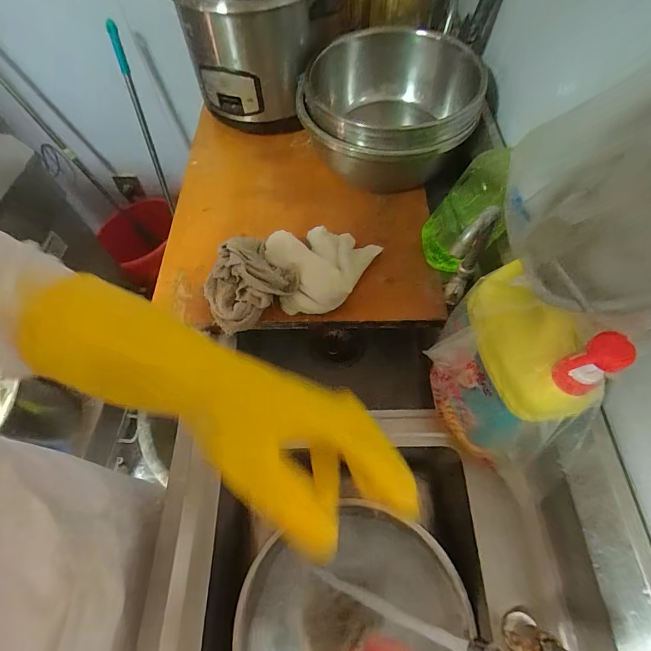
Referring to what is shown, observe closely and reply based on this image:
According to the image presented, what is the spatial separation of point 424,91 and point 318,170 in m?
0.254

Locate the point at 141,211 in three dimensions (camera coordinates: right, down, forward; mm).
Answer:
(-717, -445, 1519)

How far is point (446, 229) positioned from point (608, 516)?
15.92 inches

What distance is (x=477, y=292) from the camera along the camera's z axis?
1.279 feet

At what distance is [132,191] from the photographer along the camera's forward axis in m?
1.446

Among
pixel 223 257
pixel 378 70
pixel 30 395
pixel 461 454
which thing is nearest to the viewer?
pixel 461 454

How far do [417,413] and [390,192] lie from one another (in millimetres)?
409

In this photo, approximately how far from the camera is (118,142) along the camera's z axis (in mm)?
1234

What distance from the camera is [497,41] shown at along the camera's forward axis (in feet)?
2.209

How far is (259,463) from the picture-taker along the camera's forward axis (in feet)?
0.884

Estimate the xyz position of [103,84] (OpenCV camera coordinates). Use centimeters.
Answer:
(-62.7, -67.8, 109.7)

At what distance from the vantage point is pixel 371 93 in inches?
29.33

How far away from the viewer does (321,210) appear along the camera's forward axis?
0.764m

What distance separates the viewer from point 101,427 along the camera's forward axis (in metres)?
1.374

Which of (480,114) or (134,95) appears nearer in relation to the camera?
(480,114)

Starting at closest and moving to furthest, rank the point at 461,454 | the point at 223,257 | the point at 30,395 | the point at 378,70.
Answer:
the point at 461,454
the point at 223,257
the point at 378,70
the point at 30,395

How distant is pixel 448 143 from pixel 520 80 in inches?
10.13

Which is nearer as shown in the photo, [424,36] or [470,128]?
[470,128]

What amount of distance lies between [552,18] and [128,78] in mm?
994

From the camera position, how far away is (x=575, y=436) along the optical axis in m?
0.379

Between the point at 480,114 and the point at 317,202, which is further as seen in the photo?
the point at 317,202

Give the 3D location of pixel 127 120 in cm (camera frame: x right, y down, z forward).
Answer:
(-58.4, -60.3, 114.7)

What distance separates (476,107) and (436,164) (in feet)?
0.313
